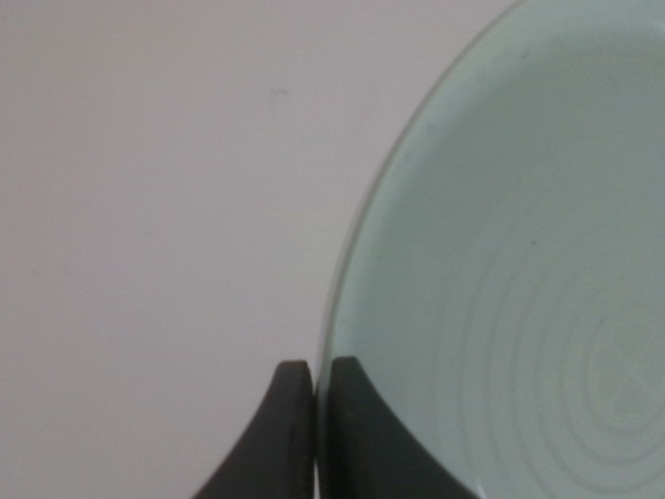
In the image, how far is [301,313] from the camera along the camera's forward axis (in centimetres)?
32.7

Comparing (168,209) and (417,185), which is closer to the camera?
(417,185)

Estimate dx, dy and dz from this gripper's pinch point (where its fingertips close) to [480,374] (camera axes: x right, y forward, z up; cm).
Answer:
(3.4, 2.4, 0.1)

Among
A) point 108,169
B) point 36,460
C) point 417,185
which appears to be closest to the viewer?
point 417,185

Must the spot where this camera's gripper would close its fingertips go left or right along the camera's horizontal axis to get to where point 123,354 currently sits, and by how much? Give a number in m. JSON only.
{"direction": "left", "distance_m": 0.099}

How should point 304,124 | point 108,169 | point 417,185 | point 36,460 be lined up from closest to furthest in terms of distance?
point 417,185 < point 36,460 < point 108,169 < point 304,124

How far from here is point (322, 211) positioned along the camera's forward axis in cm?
33.8

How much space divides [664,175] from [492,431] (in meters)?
0.077

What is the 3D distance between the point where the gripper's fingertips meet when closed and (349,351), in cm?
1.5

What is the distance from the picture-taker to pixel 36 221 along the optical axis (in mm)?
291

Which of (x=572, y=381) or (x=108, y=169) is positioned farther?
(x=108, y=169)

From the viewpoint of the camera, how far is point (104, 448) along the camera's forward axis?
28.7 cm

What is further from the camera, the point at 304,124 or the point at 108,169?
the point at 304,124

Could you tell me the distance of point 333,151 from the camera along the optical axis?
13.59 inches

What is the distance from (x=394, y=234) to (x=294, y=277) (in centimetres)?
19.7

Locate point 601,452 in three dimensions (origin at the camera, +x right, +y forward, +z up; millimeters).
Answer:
(66, 157, -50)

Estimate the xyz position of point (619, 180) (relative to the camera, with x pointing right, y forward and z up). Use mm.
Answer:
(69, 154, 16)

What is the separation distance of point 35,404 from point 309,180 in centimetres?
17.2

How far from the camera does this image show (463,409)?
14.2 centimetres

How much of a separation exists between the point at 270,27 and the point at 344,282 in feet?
0.809

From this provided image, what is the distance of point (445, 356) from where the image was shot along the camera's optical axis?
14.0cm

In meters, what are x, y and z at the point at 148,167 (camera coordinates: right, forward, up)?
(-0.092, 0.310, 0.041)

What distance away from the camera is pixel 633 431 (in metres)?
0.161

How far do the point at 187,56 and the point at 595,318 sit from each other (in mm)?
250

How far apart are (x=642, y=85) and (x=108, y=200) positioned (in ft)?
0.773

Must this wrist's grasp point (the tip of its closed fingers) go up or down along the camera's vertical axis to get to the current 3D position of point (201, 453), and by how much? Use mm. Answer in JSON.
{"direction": "down", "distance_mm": 69}

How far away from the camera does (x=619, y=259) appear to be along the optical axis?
0.509 ft
